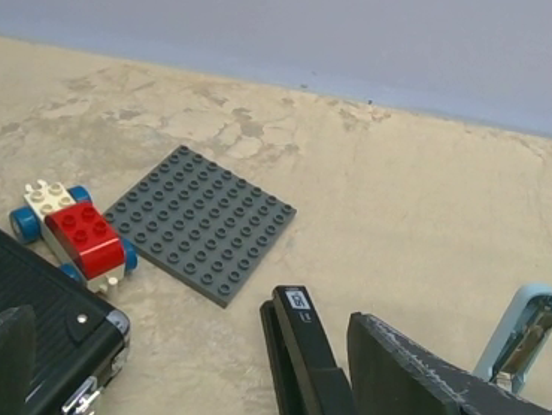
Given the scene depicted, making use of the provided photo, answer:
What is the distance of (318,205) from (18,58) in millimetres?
345

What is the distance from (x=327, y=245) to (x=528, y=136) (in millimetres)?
362

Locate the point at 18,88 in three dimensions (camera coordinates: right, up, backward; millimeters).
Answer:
(-254, 117, -557)

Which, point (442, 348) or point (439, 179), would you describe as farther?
point (439, 179)

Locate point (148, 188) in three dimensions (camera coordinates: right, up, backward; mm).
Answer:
(-111, 16, -498)

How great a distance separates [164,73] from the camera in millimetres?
635

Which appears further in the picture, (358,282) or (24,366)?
(358,282)

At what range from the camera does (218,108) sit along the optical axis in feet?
2.033

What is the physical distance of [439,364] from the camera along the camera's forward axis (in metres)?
0.110

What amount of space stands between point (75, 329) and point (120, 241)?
0.092 meters

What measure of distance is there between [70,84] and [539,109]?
56.5 centimetres

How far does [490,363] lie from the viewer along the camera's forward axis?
1.364 ft

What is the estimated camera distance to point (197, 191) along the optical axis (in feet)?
1.687

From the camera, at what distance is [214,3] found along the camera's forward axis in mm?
637

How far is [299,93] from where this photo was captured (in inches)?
26.64

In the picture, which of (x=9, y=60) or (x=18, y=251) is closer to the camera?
(x=18, y=251)

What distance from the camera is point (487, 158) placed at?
685 millimetres

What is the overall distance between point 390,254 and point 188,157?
20.5 centimetres

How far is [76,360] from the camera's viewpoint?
320 mm

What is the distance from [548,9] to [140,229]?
0.505m

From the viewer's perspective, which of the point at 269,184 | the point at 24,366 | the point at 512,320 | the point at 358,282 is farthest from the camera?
the point at 269,184

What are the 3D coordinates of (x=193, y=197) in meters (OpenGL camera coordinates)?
(-0.073, 0.008, -0.509)

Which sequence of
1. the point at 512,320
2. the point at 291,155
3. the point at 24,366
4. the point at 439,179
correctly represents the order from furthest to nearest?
the point at 439,179 > the point at 291,155 > the point at 512,320 > the point at 24,366
